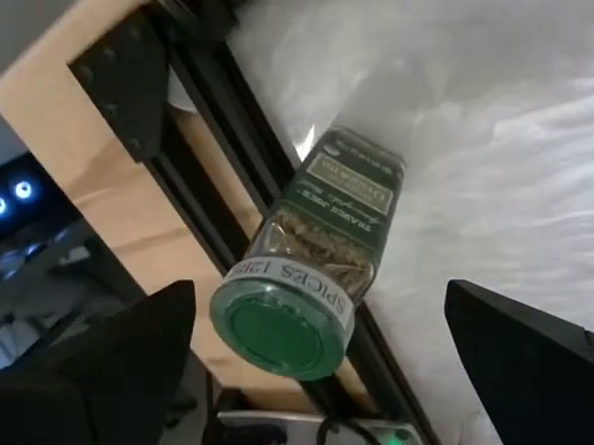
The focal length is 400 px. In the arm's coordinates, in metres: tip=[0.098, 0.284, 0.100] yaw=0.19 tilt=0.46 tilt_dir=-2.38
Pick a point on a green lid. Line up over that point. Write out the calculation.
Green lid: pixel (280, 338)
Spot straight below the gripper: (331, 278)
Offset right in the picture ≈ -0.011 m
Offset up in the picture ≈ -0.014 m
Picture right, in the arm's axes = (cos(yaw), sin(yaw)) = (cos(0.19), sin(0.19)) = (0.982, 0.189)
Picture up, in the arm's axes = (-sin(yaw), cos(yaw)) = (-0.189, 0.982)
Move = offset right × picture right + offset up × picture up = -0.011 × (0.982, 0.189) + (-0.014) × (-0.189, 0.982) = (-0.008, -0.016) m
Target = tip + move = (0.098, 0.284) + (-0.008, -0.016) = (0.090, 0.268) m
Length of the move = √((-0.008)² + (-0.016)²) = 0.018 m
Lined up before the move (within 0.02 m)? 0.018 < 0.02, so yes
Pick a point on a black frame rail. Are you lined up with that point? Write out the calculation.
Black frame rail: pixel (238, 135)
Spot straight below the gripper: (331, 278)
Offset right in the picture ≈ -0.069 m
Offset up in the picture ≈ 0.008 m
Picture right, in the arm's axes = (cos(yaw), sin(yaw)) = (cos(0.19), sin(0.19)) = (0.982, 0.189)
Picture up, in the arm's axes = (-sin(yaw), cos(yaw)) = (-0.189, 0.982)
Move = offset right × picture right + offset up × picture up = -0.069 × (0.982, 0.189) + 0.008 × (-0.189, 0.982) = (-0.069, -0.005) m
Target = tip + move = (0.098, 0.284) + (-0.069, -0.005) = (0.029, 0.279) m
Length of the move = √((-0.069)² + (-0.005)²) = 0.069 m
Lined up (within 0.02 m)? 0.069 ≥ 0.02, so no
